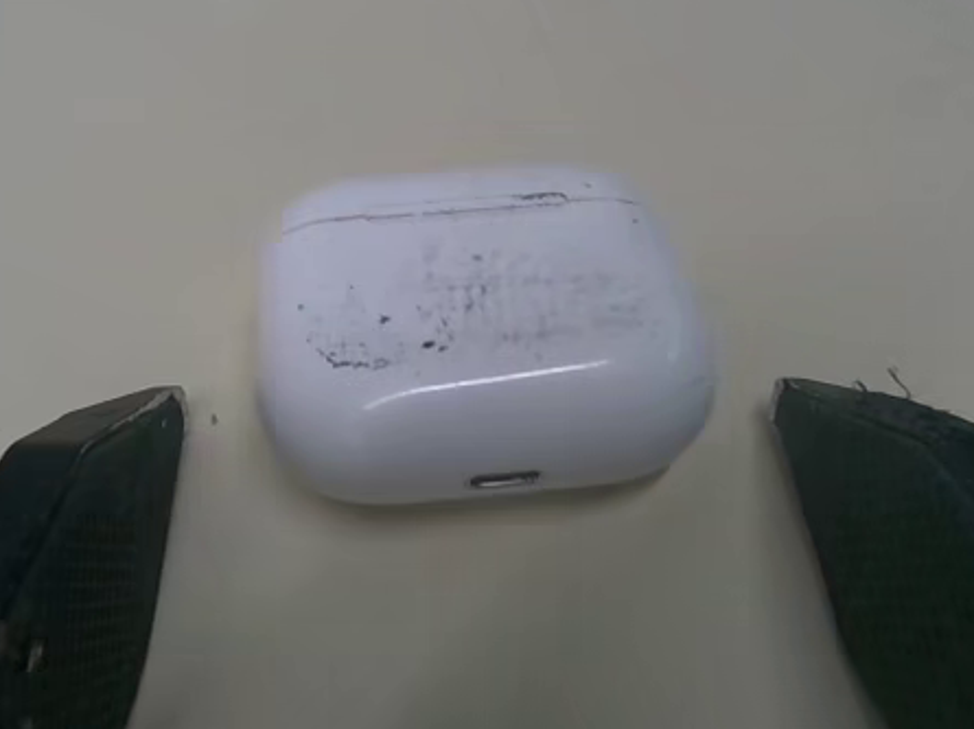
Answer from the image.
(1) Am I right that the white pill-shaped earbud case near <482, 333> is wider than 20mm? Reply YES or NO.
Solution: YES
